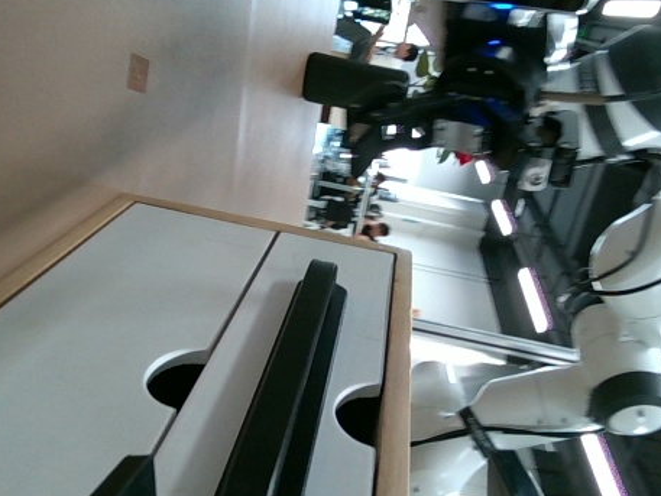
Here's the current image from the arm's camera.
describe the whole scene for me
The view is rotated, with white panels edged in light wood filling the lower left and black gripper parts in front of them. White and black robot arm sections with cables are on the right. Behind them is a bright indoor space with ceiling lights, a plain wall and a few people in the distance.
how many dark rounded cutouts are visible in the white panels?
There are two dark rounded cutouts.
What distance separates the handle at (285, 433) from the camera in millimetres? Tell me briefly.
Roughly 186 mm from the viewpoint.
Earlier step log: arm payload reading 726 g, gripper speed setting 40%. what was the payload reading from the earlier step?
726 g
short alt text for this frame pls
Sideways wrist-cam view of robot workspace
